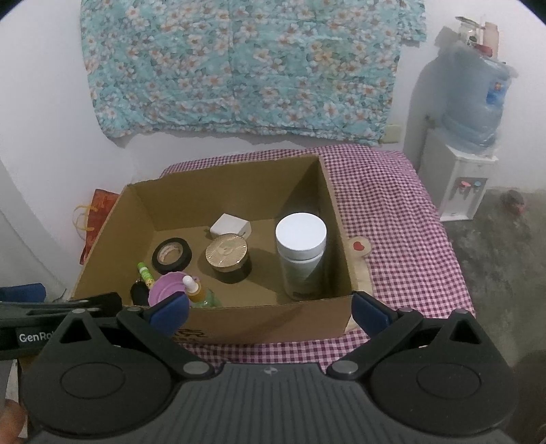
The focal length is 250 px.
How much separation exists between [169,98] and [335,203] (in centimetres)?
89.7

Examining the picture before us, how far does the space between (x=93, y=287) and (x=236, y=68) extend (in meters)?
0.836

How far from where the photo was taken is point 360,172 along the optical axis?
1.530 feet

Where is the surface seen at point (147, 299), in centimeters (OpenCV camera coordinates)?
(-16.4, 9.0, 30.6)

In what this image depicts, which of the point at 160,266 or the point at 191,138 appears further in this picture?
the point at 191,138

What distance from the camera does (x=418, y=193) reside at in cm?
41.1

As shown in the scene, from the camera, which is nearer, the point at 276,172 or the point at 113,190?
the point at 276,172

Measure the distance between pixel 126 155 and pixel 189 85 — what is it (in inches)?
19.27

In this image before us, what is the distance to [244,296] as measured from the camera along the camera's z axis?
32.3 cm

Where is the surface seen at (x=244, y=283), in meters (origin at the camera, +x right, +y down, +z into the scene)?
(-0.035, 0.070, 0.338)

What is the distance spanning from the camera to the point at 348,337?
0.271m

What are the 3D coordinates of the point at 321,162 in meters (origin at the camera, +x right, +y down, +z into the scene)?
(0.066, -0.089, 0.316)

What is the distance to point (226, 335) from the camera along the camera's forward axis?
0.255m

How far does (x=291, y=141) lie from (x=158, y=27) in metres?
0.716

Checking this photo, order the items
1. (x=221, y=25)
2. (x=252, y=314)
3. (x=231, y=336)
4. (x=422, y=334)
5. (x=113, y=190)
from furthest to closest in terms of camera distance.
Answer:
(x=113, y=190) > (x=221, y=25) > (x=231, y=336) > (x=252, y=314) > (x=422, y=334)

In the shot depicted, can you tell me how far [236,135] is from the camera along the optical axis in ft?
3.267

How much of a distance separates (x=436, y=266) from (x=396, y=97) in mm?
816

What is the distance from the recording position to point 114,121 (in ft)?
2.862

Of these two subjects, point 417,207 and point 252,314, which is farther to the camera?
point 417,207

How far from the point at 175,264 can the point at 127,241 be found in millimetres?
86

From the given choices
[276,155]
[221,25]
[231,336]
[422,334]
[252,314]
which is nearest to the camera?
[422,334]

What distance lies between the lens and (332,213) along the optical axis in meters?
0.265

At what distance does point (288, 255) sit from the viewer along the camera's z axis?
24.5 centimetres
